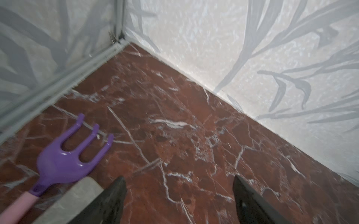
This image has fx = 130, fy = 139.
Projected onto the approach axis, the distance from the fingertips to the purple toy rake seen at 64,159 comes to 3.2 inches.
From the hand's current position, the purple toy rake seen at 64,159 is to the left.
